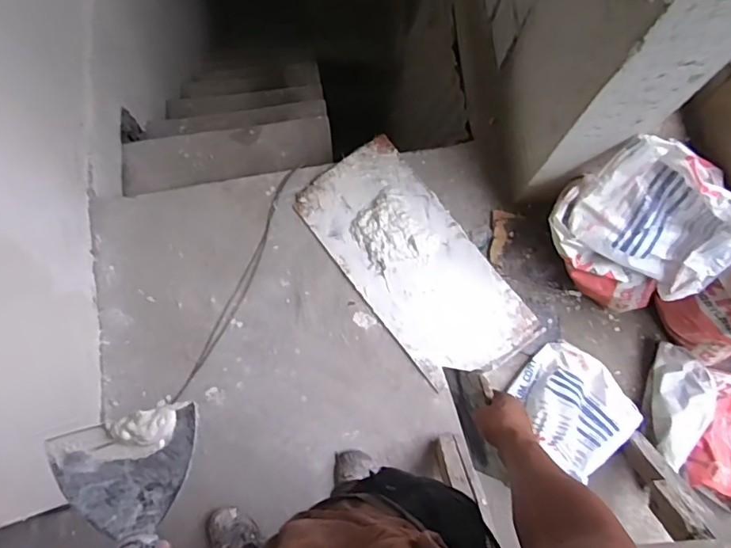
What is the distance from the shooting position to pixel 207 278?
152.4 cm

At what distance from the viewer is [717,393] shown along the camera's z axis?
141.3 cm

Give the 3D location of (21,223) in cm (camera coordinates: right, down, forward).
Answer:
(-78.4, -11.5, 118.4)

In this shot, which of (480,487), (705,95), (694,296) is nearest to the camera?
(480,487)

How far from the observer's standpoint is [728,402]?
1432 millimetres

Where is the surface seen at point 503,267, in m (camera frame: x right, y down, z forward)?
(0.413, -0.020, 1.551)

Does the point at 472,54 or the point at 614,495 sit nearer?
the point at 614,495

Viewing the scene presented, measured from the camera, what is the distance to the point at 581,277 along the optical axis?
1.407 meters

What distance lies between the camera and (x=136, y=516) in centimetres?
46.7

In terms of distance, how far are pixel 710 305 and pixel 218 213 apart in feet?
4.507

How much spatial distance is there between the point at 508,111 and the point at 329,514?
132.8 centimetres

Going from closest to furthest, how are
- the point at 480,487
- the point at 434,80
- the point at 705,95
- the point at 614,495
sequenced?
the point at 480,487 → the point at 614,495 → the point at 705,95 → the point at 434,80

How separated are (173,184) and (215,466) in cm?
95.8

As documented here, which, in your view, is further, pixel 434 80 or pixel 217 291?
pixel 434 80

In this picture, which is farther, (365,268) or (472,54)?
(472,54)

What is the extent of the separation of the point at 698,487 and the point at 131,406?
150.2cm

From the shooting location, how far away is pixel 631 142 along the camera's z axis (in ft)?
3.964

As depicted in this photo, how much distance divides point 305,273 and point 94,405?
2.189 ft

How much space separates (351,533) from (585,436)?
3.352 ft

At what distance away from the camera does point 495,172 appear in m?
1.729

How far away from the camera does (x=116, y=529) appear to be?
1.535 ft

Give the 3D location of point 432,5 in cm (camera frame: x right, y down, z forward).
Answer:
(26.5, -107.2, 206.2)

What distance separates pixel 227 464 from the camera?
1400mm
